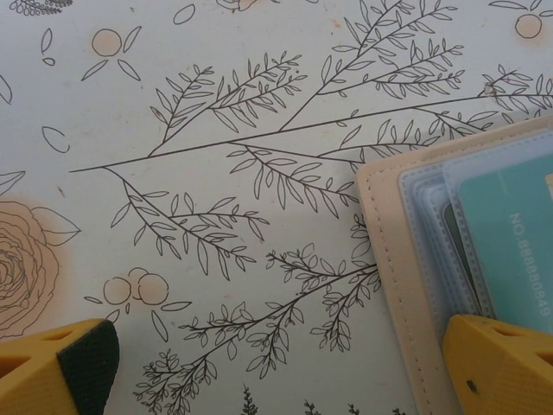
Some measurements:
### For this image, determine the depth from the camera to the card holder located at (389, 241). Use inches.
3.9

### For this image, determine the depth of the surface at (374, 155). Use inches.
4.1

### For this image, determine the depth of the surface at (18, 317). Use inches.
3.9

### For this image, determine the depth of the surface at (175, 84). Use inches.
4.1

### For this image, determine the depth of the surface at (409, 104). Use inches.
4.1

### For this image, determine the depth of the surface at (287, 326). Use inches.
3.9

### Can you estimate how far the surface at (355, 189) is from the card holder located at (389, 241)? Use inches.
0.7

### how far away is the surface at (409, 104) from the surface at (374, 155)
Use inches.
0.8

